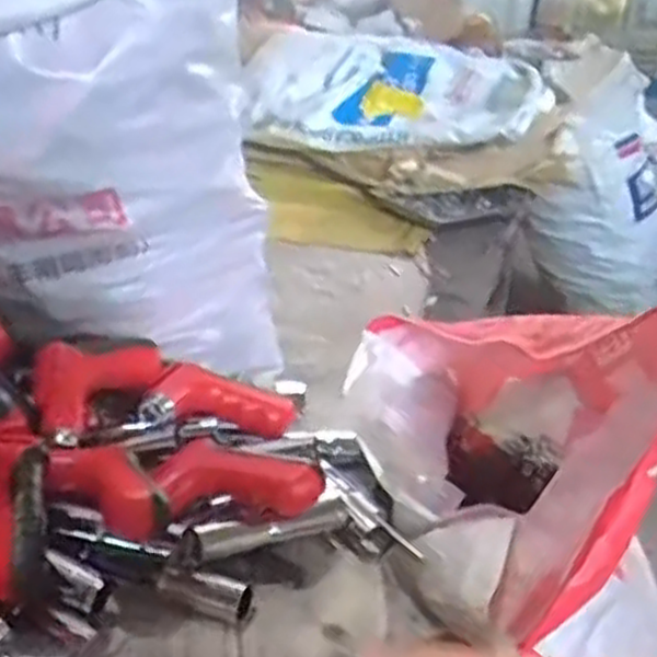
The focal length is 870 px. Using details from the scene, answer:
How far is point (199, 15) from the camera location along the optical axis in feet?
2.404

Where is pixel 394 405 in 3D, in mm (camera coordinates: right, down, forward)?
(60, 70, 791)

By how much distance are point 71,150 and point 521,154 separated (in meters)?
1.171

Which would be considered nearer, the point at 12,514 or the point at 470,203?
the point at 12,514

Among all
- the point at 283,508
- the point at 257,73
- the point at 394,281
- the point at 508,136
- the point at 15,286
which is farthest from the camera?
the point at 257,73

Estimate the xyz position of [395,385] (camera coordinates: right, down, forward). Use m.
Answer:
(0.065, 0.055, 0.833)

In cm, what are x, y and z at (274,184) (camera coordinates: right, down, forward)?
(-11.2, -29.9, 180.7)

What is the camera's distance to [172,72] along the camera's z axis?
734 mm

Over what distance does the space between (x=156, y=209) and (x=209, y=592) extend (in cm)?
33.6

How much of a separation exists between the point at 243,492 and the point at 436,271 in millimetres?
703

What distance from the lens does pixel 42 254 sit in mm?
729

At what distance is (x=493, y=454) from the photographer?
1.087 metres

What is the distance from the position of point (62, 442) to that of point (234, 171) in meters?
0.322

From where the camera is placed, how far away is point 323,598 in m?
0.607

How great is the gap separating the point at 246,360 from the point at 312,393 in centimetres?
9.2

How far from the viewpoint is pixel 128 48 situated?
69.9cm

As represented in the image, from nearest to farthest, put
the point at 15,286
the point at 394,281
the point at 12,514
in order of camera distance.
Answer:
the point at 12,514, the point at 15,286, the point at 394,281

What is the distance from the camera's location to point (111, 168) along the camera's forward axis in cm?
71.9

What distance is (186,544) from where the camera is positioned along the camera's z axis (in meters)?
0.597

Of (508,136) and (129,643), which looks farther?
(508,136)

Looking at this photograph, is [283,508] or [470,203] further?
[470,203]

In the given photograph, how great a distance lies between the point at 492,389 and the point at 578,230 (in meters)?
1.403

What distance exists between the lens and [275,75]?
71.99 inches
